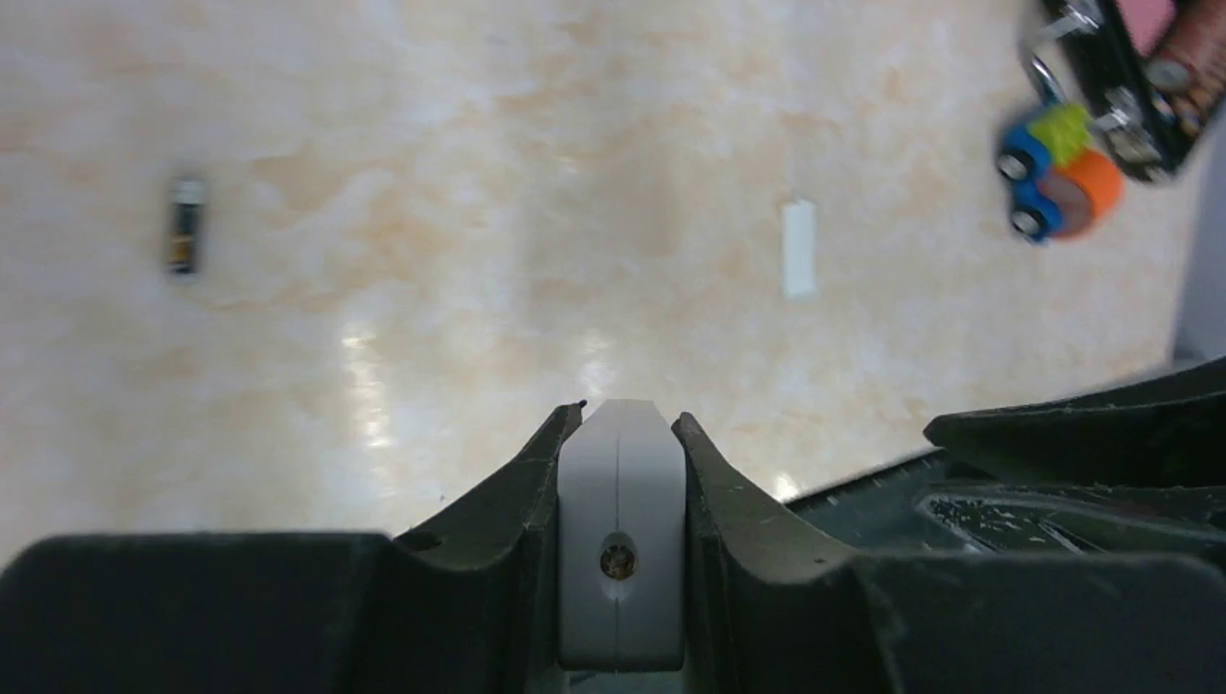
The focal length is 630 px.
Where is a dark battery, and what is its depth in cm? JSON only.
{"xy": [190, 187], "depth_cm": 25.1}
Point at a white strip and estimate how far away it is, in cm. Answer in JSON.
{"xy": [798, 210], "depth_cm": 39.0}
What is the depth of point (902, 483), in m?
0.50
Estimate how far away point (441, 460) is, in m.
0.33
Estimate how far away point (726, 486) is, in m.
0.10
